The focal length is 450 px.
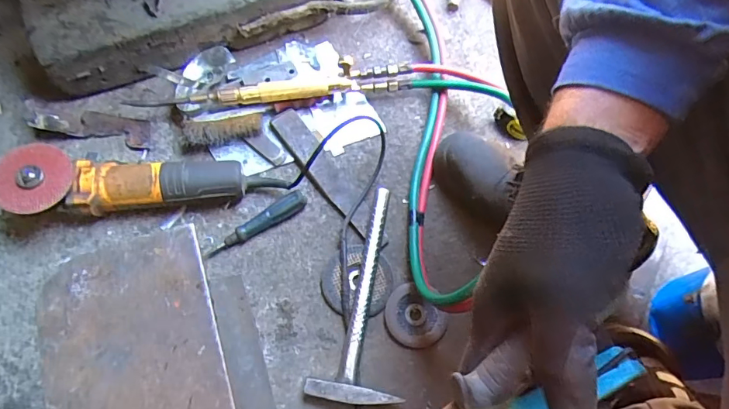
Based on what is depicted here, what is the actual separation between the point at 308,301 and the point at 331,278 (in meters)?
0.044

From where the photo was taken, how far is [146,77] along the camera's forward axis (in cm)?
67.5

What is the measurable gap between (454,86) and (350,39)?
19.7 centimetres

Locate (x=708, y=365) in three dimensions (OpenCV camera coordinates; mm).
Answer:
(408, 191, 535)

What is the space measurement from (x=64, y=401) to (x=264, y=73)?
0.505 meters

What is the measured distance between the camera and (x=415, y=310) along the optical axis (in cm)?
60.2

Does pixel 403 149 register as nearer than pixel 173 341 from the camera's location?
No

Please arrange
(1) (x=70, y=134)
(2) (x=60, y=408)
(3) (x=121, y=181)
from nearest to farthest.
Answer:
1. (2) (x=60, y=408)
2. (3) (x=121, y=181)
3. (1) (x=70, y=134)

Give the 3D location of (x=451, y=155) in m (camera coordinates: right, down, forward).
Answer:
(0.121, -0.068, 0.625)

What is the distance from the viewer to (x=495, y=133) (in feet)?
2.382

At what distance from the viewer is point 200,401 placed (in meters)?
0.325

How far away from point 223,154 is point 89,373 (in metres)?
0.388

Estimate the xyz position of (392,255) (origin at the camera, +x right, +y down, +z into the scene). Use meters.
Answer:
(0.038, 0.071, 0.631)

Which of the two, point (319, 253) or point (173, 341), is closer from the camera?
point (173, 341)

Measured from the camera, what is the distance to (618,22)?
0.229m

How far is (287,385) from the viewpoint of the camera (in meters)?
0.562

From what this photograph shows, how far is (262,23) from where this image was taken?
26.70 inches

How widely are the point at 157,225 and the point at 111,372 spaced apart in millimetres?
321

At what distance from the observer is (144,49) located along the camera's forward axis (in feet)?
2.073

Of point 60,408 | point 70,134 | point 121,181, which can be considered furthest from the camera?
point 70,134

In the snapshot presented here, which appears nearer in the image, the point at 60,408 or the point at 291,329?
the point at 60,408

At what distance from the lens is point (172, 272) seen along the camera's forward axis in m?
0.355

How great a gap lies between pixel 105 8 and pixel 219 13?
0.481 ft
